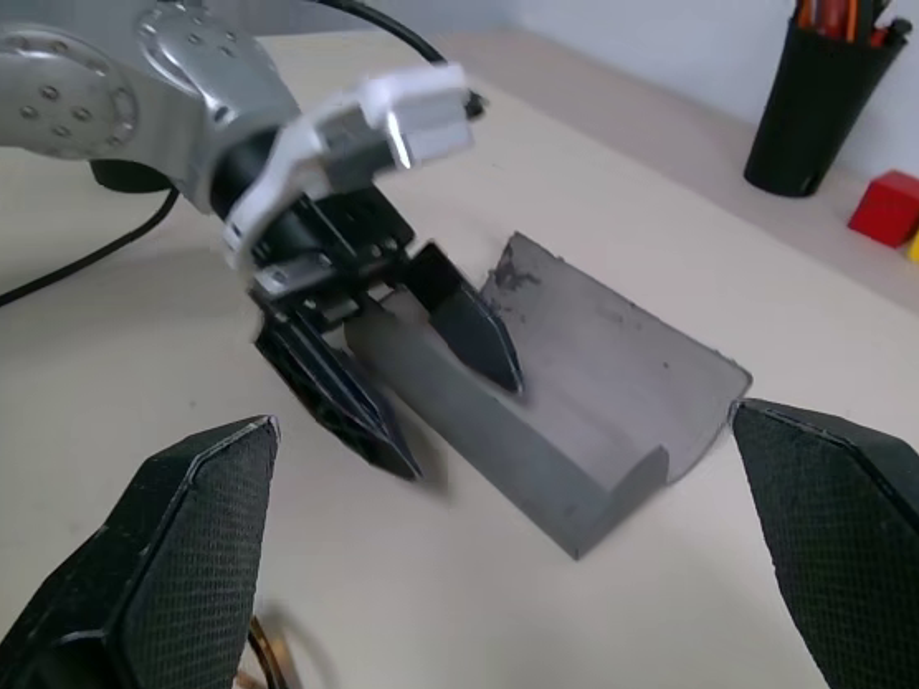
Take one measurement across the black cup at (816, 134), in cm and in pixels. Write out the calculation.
True span ≈ 10.9 cm
Edge pixels: (797, 195), (845, 42)
Apparent span = √((845 − 797)² + (195 − 42)²) = 160 px
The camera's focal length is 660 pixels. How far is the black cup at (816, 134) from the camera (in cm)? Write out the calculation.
Distance from the camera = focal length × true span ÷ apparent span = 660 × 10.9 ÷ 160 = 45.0 cm
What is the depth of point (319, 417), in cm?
24.1
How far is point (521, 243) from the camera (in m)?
0.344
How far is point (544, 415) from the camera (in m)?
0.295
